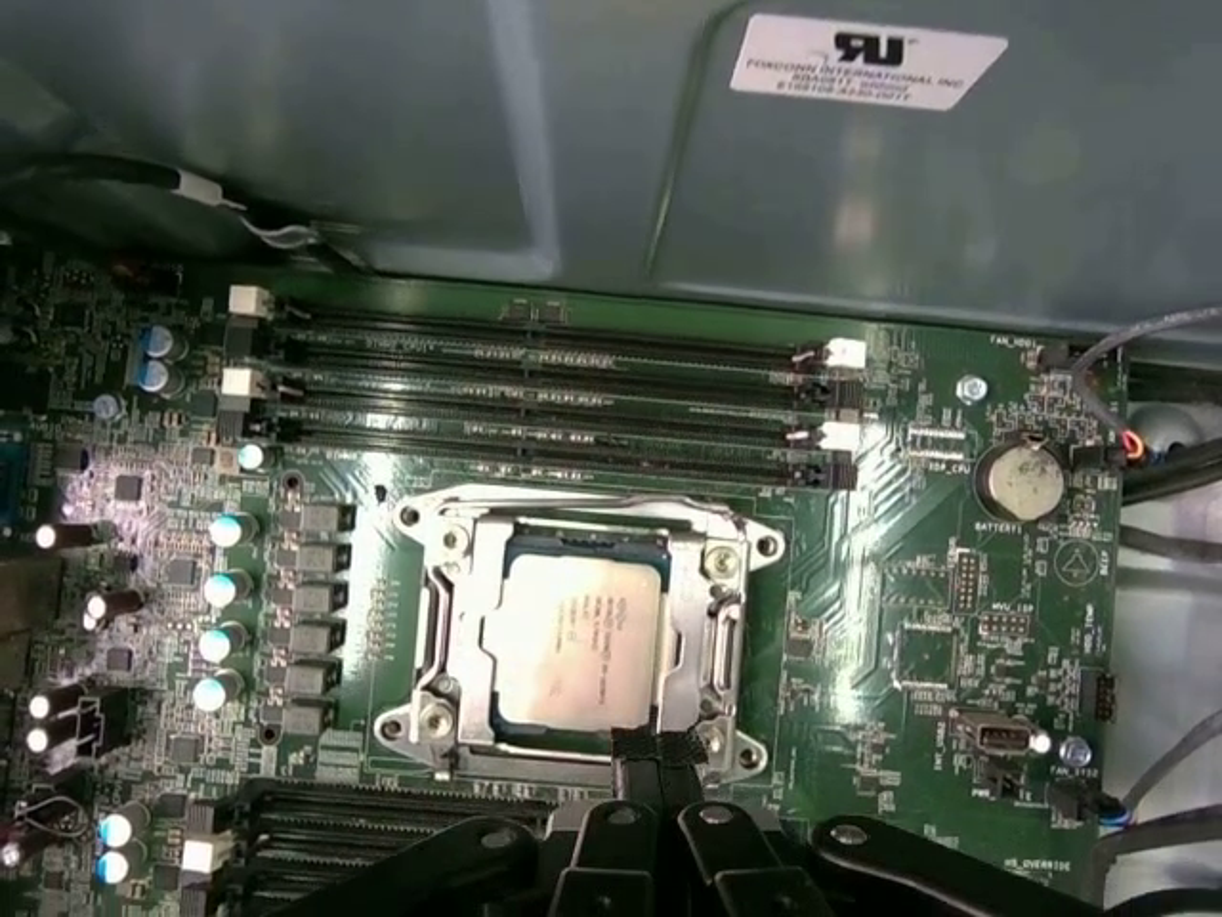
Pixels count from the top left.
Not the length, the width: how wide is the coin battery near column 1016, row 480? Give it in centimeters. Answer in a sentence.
The span of the coin battery near column 1016, row 480 from edge to edge is 2.4 centimeters.
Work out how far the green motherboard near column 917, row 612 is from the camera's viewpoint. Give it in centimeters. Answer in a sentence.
The green motherboard near column 917, row 612 has a depth from the camera of 20.1 centimeters.
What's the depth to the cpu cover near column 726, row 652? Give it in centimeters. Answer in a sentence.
The cpu cover near column 726, row 652 is at a depth of 19.3 centimeters.
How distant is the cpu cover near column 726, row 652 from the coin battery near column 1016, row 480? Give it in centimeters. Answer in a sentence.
The 3D distance between the coin battery near column 1016, row 480 and the cpu cover near column 726, row 652 comes to 8.9 centimeters.
